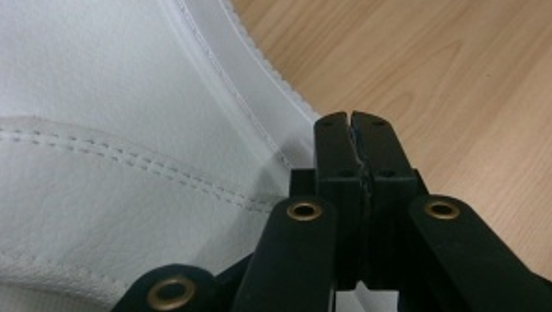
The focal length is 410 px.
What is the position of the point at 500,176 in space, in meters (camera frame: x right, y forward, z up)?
(0.118, 0.200, -0.011)

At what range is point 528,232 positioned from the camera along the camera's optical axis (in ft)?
0.63

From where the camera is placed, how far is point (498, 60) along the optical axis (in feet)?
0.73

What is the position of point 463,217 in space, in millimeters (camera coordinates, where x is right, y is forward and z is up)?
(35, 73, -12)

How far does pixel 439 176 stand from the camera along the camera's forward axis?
0.20 m

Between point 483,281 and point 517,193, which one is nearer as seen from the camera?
point 483,281

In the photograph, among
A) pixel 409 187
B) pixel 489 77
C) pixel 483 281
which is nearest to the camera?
pixel 483 281

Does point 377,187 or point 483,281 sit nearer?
point 483,281

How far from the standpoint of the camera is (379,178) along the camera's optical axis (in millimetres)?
86

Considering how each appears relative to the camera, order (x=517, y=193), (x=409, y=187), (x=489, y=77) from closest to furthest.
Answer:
(x=409, y=187) < (x=517, y=193) < (x=489, y=77)

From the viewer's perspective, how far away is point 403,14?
0.23 meters

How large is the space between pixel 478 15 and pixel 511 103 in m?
0.06

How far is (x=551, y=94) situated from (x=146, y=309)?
244mm

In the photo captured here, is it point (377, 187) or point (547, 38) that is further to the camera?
point (547, 38)

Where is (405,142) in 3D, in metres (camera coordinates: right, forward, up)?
(0.068, 0.205, 0.007)

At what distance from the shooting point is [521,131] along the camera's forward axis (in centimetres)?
20.9

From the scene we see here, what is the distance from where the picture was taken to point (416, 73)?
8.62 inches

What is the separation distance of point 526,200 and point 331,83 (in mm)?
119

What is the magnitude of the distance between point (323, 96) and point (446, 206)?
5.59 inches

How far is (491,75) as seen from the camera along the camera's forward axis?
22.0 cm

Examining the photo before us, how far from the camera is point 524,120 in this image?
0.21 meters

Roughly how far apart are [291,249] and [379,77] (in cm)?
16.9

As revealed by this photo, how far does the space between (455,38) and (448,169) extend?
82 mm
